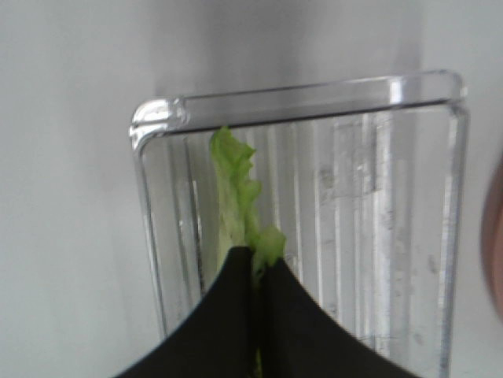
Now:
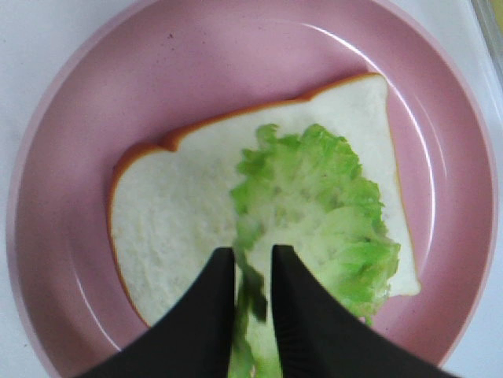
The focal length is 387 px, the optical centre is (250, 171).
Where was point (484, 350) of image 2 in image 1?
out of view
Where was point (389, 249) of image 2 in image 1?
out of view
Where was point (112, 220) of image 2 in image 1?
out of view
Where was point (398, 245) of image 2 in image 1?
out of view
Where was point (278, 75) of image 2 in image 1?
out of view
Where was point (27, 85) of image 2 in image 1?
out of view
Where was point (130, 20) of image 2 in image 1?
out of view
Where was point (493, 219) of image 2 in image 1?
out of view
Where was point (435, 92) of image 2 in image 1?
out of view
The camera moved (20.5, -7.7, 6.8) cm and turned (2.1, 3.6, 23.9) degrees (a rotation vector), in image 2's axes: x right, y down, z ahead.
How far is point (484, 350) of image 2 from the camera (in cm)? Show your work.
Match in image 1: out of view, so can't triangulate
Depth ≈ 23.7 cm
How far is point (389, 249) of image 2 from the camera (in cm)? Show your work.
Match in image 1: out of view, so can't triangulate
Depth ≈ 17.4 cm
